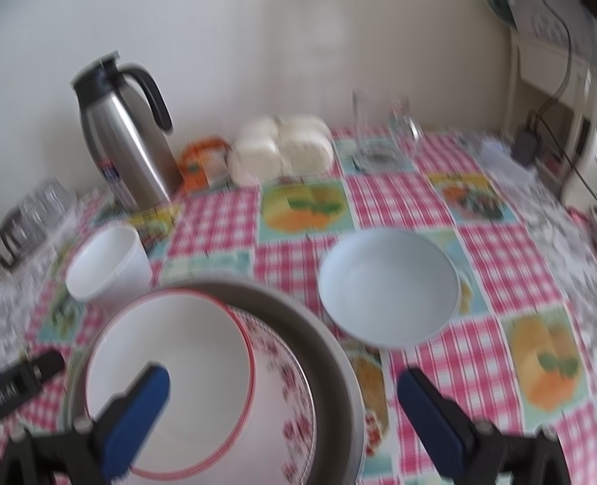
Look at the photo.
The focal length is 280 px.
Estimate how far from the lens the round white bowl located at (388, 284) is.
About 23.2 centimetres.
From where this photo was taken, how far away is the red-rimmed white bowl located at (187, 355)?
About 18.9 centimetres.
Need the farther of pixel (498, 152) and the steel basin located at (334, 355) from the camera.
Pixel (498, 152).
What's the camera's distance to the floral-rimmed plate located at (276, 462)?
About 13.5 centimetres.
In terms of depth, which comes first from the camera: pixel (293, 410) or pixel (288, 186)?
Pixel (293, 410).
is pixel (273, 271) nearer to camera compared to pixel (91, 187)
Yes.
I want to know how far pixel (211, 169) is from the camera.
About 40.7 centimetres.
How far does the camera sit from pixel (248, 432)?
About 15.6 centimetres.
